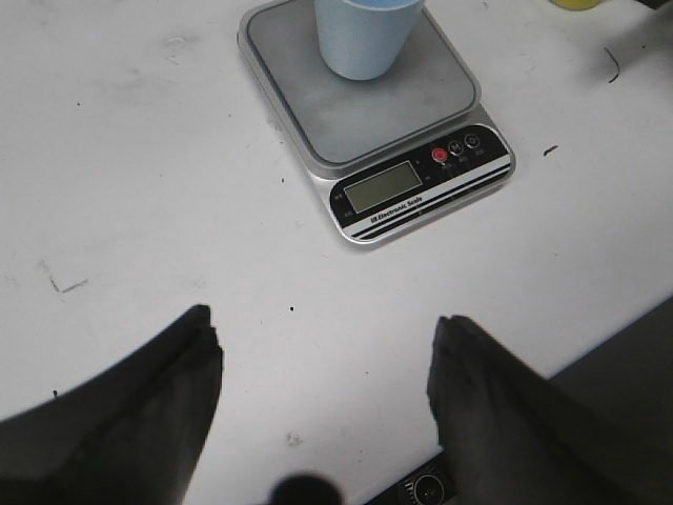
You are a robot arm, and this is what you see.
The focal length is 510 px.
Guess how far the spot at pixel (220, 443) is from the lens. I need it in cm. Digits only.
31.5
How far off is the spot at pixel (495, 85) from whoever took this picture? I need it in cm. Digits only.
43.0
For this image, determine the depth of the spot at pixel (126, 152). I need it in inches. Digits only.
14.9
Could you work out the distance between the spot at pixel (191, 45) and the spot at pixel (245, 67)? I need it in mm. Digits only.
47
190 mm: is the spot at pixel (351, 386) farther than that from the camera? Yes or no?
Yes.
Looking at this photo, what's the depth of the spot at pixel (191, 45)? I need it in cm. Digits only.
41.7
